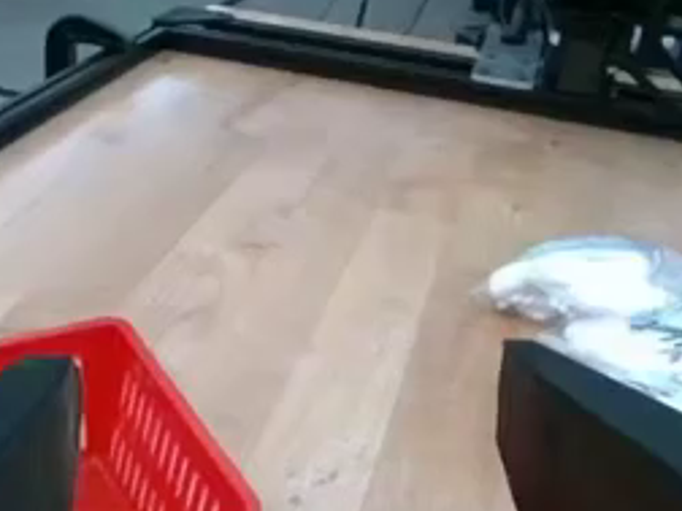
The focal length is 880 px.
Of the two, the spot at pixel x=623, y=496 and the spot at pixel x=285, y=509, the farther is the spot at pixel x=285, y=509.
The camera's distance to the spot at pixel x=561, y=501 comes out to 0.095 m.
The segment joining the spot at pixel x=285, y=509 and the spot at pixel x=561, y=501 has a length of 0.245 m.
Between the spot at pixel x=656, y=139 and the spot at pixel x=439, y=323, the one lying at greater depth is the spot at pixel x=656, y=139.
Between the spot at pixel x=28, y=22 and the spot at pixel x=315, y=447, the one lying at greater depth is the spot at pixel x=28, y=22.
